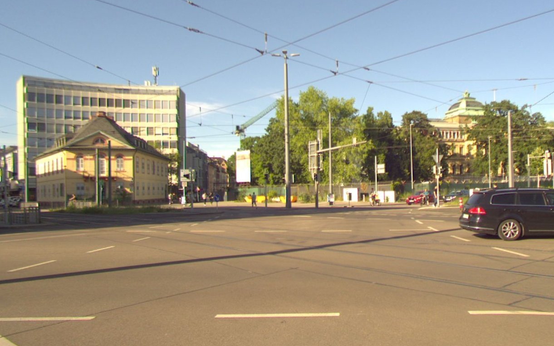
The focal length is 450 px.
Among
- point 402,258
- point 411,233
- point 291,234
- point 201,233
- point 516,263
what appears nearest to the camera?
point 516,263

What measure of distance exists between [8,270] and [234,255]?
4608 mm

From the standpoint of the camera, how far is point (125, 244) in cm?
1506

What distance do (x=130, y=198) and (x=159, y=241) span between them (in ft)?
208

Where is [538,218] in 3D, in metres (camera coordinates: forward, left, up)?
(11.80, -7.24, -1.23)

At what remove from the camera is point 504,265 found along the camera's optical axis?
8.36 m

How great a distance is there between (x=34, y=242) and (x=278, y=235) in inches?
339

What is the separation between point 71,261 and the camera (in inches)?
441

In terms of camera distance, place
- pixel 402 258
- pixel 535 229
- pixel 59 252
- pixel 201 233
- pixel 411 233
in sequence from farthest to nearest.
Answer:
pixel 201 233 → pixel 411 233 → pixel 59 252 → pixel 535 229 → pixel 402 258

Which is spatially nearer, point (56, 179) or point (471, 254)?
point (471, 254)

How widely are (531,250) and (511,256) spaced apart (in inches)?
41.6

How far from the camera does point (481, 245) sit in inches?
451

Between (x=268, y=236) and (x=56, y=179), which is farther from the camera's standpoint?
(x=56, y=179)

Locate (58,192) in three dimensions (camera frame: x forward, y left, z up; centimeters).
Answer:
(7772, 3500, -321)

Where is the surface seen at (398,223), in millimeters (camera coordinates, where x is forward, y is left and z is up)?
(19212, -5288, -2156)

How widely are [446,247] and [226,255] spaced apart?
18.5 feet

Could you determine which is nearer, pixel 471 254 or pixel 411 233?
pixel 471 254

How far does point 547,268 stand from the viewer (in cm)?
765

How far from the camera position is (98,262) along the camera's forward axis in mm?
10861

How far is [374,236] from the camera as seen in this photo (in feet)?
48.9

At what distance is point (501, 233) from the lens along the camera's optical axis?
11.9 meters

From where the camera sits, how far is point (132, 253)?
41.0 feet

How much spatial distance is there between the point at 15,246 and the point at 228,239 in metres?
6.94
